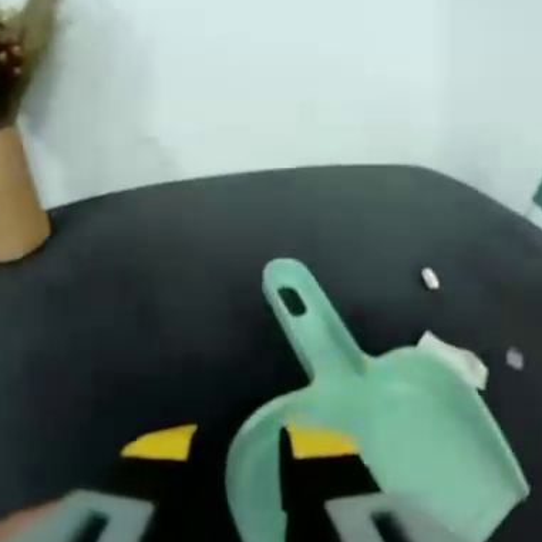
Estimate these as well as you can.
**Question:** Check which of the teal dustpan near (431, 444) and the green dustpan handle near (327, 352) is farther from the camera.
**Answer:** The green dustpan handle

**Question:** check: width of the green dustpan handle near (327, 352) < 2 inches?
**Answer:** Yes

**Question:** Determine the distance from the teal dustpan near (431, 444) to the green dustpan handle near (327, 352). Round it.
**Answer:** About 3 inches

